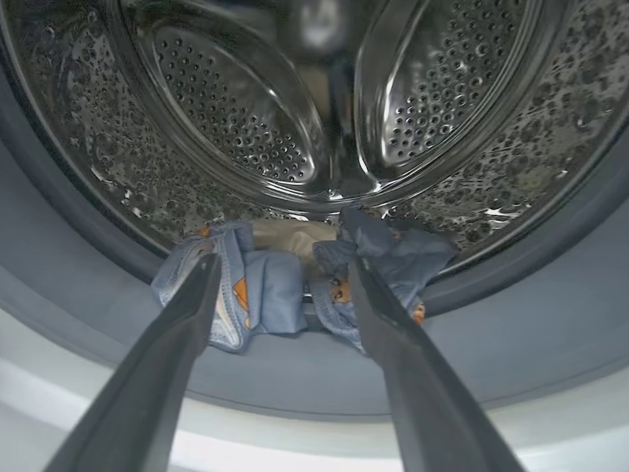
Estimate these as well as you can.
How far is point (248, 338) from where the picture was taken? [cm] Roughly 22.4 cm from the viewpoint.
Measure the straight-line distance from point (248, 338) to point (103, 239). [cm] Just about 12.1 cm.
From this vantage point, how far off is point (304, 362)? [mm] 214 mm from the camera.
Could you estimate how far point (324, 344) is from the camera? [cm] Maybe 21.8 cm.
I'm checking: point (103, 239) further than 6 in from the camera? Yes.
